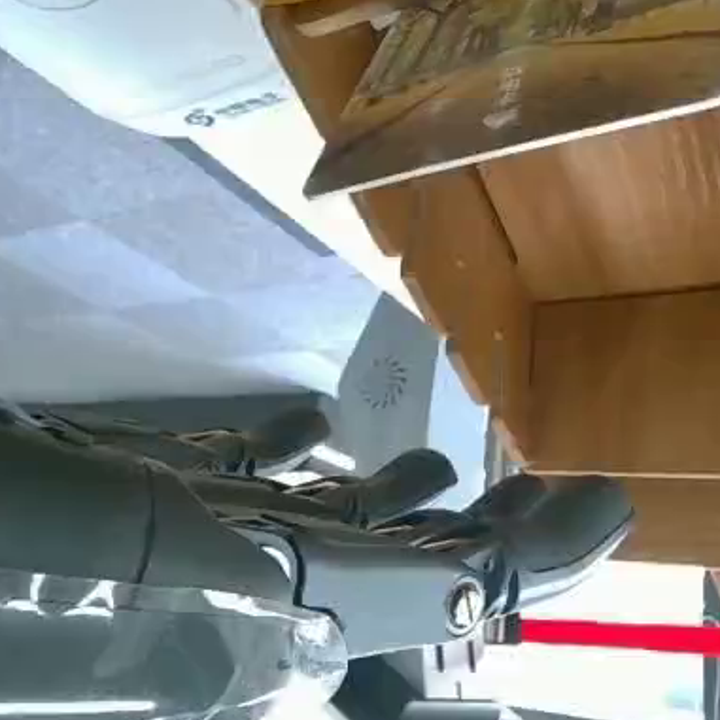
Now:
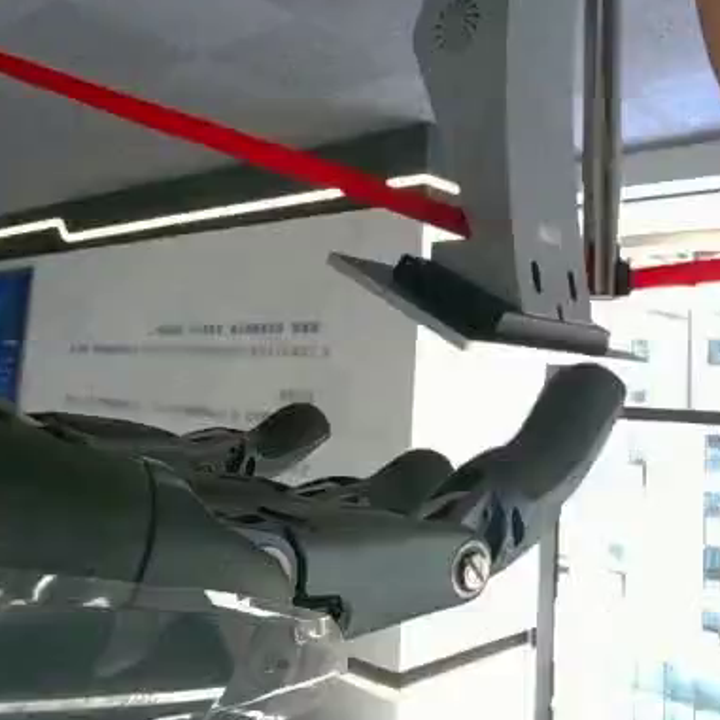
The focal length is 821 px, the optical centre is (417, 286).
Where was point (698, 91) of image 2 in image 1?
hidden
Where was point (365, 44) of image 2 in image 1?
[272, 324]
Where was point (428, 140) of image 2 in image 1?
[316, 409]
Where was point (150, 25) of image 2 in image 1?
[60, 279]
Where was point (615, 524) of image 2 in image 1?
out of view
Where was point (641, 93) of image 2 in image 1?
hidden
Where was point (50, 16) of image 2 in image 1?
out of view
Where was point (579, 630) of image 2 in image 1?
out of view
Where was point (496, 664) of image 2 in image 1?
out of view
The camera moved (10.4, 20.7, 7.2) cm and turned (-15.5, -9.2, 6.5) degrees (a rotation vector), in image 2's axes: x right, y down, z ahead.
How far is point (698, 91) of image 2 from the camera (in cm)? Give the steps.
Same point in image 1: hidden, so can't triangulate
Estimated depth ≈ 313.7 cm
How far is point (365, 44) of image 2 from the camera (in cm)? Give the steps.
Same point in image 1: (272, 324)
Lens distortion: small
With the camera's turn undone = (272, 324) rotated by (15.5, 9.2, -6.5) degrees = (397, 109)
Shift in y = 109 - 44 = 65 px
Pixels from centre = 109 - 286 = -177 px
Depth = (focal length · move down - pixels from centre · move ahead) / shift = (821 · 20.7 - (-177) · 7.2) / 65 = (16994.7 - (-1274.4)) / 65 = 18269.1 / 65 = 281.1 cm
